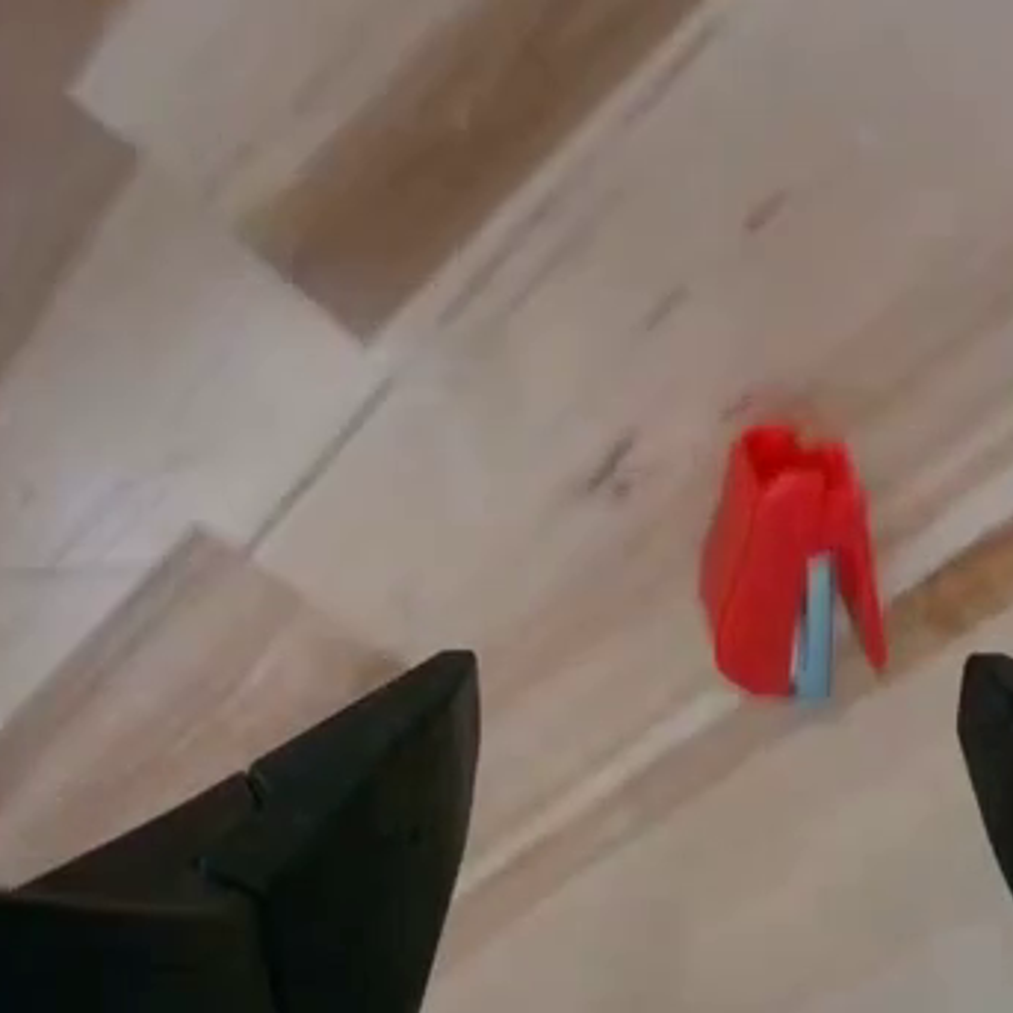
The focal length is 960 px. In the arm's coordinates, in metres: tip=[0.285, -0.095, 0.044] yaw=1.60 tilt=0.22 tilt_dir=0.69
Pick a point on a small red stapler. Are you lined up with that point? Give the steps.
Small red stapler: at (792, 556)
Spot straight below the gripper: (658, 524)
Error right in the image ≈ 0.016 m
Error up in the image ≈ 0.003 m
Image right, in the arm's axes = (cos(yaw), sin(yaw)) = (cos(1.60), sin(1.60)) = (-0.029, 1.000)
Image up, in the arm's axes = (-sin(yaw), cos(yaw)) = (-1.000, -0.029)
Move = error right · image right + error up · image up = 0.016 · (-0.029, 1.000) + 0.003 · (-1.000, -0.029) = (-0.003, 0.016) m
Goal = tip + move = (0.285, -0.095) + (-0.003, 0.016) = (0.282, -0.079) m
Length of the move = √((-0.003)² + 0.016²) = 0.016 m
Lined up (within 0.02 m)? 0.016 < 0.02, so yes
